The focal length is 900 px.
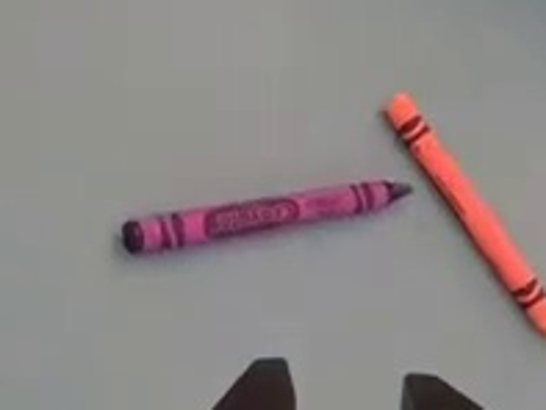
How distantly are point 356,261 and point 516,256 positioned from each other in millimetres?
53

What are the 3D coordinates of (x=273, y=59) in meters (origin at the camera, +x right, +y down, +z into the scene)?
(0.000, -0.042, 0.268)

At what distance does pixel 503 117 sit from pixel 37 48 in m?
0.155

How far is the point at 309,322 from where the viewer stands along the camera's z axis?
0.749 feet

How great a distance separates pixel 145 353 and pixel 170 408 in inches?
0.55

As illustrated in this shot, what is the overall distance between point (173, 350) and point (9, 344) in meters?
0.037

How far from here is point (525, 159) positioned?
0.299 meters

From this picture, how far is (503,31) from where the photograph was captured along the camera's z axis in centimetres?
32.6

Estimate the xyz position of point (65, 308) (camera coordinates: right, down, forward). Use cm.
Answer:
(-4.7, 2.4, 20.1)

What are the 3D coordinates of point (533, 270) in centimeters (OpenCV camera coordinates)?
(8.1, 2.0, 27.5)

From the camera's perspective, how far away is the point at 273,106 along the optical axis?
259 millimetres

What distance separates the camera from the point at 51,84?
22.9cm

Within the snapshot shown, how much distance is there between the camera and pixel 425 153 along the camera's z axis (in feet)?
0.892

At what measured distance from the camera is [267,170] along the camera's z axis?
0.247 metres

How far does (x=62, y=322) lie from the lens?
199mm

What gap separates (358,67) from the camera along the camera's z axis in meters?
0.283

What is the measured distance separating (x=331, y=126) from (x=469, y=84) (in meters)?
0.064
